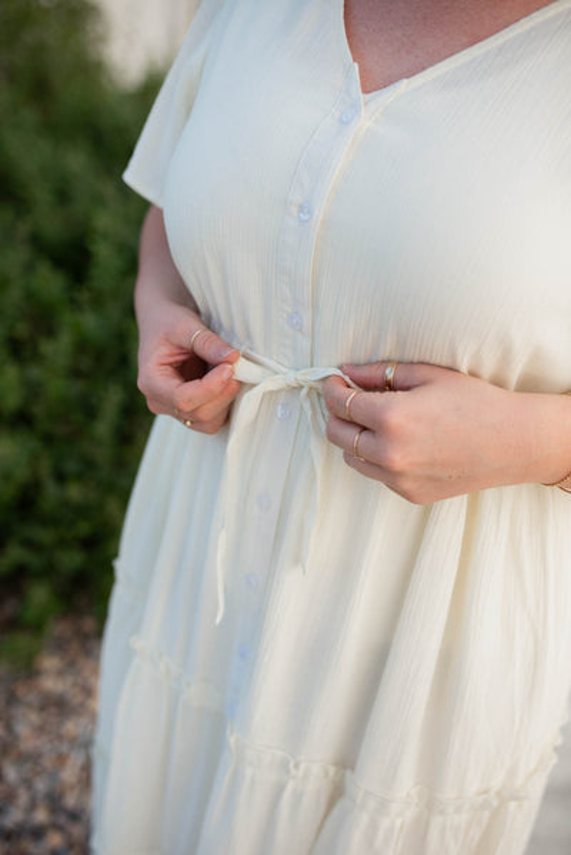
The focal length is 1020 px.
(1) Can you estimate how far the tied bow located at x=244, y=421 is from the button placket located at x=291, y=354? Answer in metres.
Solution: approximately 0.066 metres
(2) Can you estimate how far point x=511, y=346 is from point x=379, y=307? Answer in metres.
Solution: approximately 0.094 metres
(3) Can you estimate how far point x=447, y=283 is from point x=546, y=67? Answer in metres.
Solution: approximately 0.153 metres
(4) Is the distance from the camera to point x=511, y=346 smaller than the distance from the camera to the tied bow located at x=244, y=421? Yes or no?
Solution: yes
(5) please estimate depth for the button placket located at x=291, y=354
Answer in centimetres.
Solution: approximately 77.0 centimetres
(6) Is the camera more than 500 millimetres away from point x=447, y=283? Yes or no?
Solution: yes
